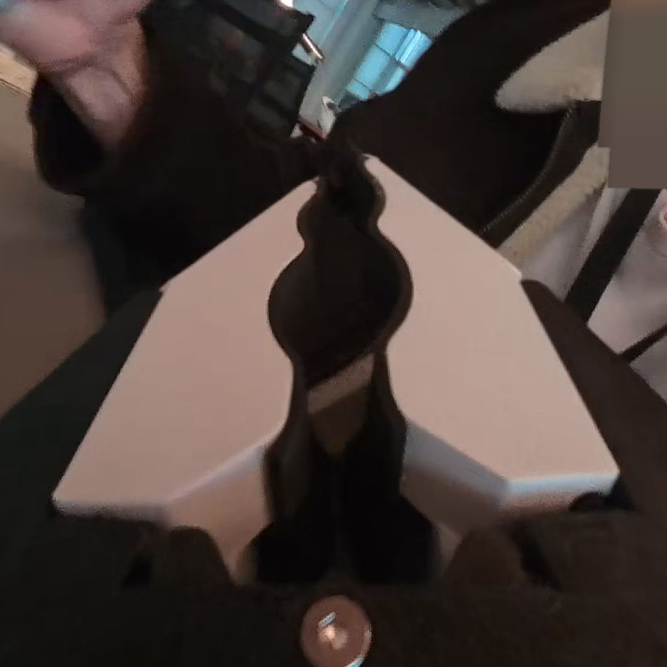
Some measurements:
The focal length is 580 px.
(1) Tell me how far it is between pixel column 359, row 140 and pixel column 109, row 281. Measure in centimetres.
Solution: 19.1
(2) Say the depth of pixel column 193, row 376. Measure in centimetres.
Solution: 8.2
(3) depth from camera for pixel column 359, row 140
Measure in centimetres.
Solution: 39.8
